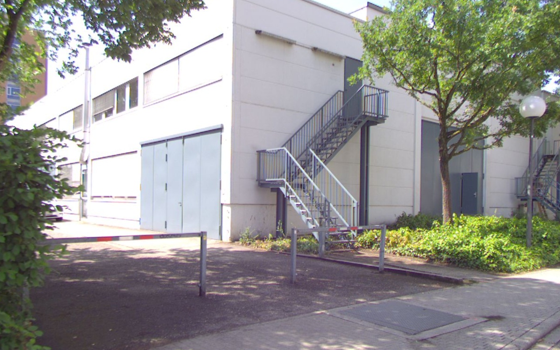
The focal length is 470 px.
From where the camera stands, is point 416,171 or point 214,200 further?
point 416,171

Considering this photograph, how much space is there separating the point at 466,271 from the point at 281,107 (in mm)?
7707

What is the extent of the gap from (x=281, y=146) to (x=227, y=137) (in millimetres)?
1708

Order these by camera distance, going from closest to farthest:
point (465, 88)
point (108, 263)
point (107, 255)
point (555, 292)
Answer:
point (555, 292) < point (108, 263) < point (107, 255) < point (465, 88)

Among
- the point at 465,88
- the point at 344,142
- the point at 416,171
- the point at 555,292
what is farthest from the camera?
the point at 416,171

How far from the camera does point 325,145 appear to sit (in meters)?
16.5

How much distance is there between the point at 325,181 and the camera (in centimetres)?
1650

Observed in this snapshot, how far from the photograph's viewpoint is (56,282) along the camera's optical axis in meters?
6.85

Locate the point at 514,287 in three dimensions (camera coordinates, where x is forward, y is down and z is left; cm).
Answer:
(821, 185, -397)

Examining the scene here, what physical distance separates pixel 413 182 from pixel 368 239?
834 centimetres

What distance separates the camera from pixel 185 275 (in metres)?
7.87

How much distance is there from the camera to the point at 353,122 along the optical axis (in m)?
17.6

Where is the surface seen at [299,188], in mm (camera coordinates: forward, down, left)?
(15585, 426, -610)

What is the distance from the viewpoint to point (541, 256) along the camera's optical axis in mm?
11304

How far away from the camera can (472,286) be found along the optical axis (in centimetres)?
818

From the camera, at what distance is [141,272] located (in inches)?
316

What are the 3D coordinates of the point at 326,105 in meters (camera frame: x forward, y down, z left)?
(16.63, -2.33, -1.60)

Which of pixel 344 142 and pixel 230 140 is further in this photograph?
pixel 344 142

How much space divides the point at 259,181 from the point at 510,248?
6.84 metres

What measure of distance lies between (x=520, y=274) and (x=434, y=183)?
12.0 m

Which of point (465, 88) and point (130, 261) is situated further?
point (465, 88)

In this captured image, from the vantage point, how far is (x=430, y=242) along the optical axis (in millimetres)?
11591

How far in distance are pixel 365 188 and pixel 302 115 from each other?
3427 mm
